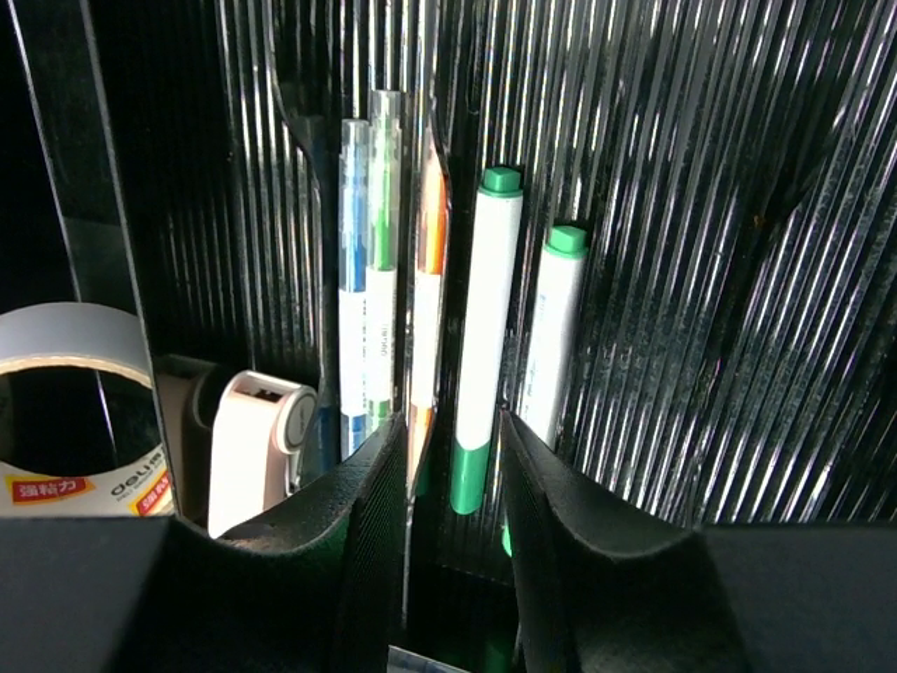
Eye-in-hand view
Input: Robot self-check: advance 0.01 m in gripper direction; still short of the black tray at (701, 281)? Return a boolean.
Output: True
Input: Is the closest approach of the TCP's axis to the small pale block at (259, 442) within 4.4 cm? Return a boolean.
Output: False
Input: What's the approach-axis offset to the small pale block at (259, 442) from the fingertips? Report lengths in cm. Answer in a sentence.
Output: The along-axis distance from the fingertips to the small pale block at (259, 442) works out to 1.4 cm.
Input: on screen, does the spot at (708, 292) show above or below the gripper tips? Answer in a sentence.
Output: The spot at (708, 292) appears above the gripper tips in the picture.
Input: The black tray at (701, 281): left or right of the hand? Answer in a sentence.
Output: Relative to the end effector, the black tray at (701, 281) falls on the right.
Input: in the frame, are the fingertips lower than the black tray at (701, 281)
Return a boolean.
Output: True.
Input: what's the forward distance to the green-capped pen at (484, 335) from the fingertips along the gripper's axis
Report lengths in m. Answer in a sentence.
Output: The forward offset of the green-capped pen at (484, 335) from the gripper's fingertips along the gripper's axis is 0.031 m.
